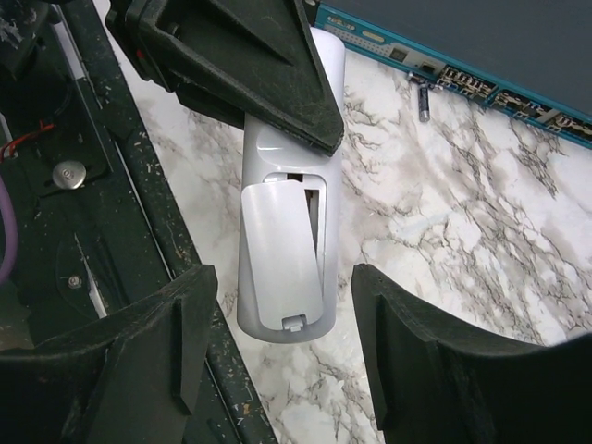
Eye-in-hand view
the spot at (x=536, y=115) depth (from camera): 40.0 centimeters
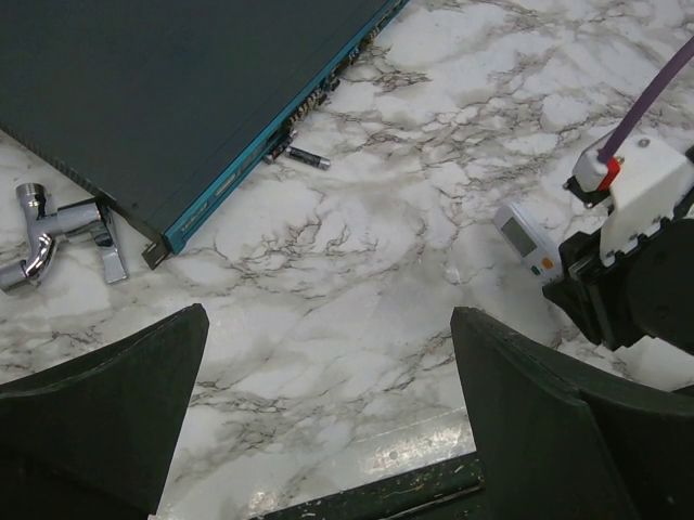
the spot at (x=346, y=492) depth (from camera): 33.1 centimeters
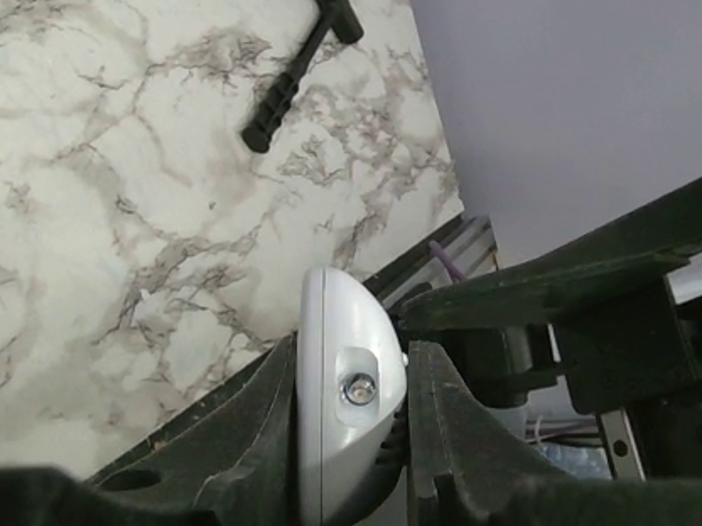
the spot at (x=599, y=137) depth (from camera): 73.2 centimeters
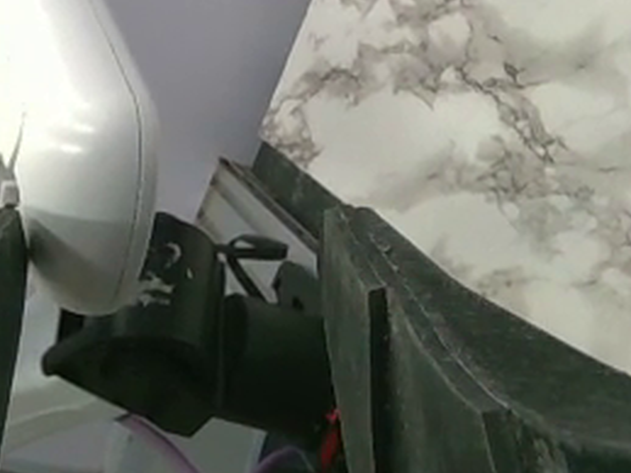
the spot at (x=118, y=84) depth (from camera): 14.4 centimeters
